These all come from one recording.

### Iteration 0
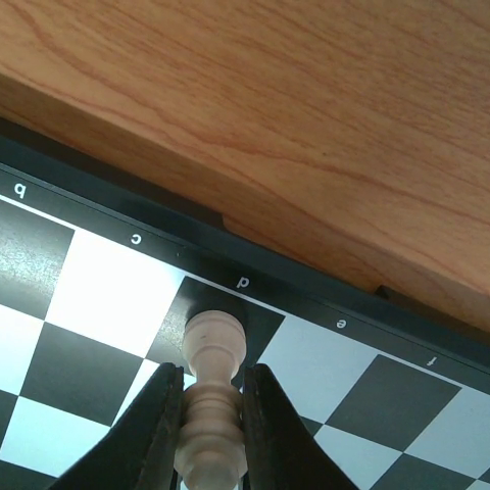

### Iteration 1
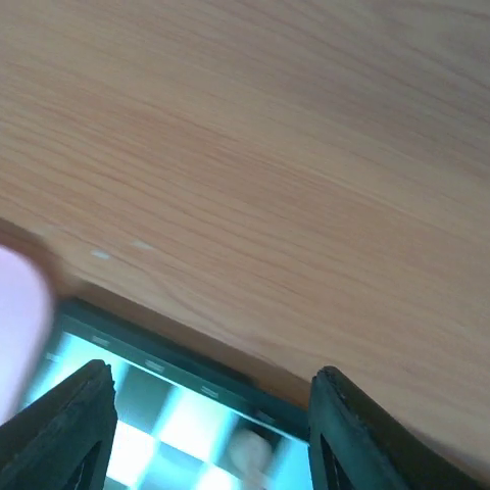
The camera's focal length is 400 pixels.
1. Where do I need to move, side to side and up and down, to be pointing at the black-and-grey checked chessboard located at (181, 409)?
It needs 18 mm left and 98 mm down.
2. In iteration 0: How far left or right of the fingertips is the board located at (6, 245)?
57 mm left, approximately.
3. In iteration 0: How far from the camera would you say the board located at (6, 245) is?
Depth: 108 mm.
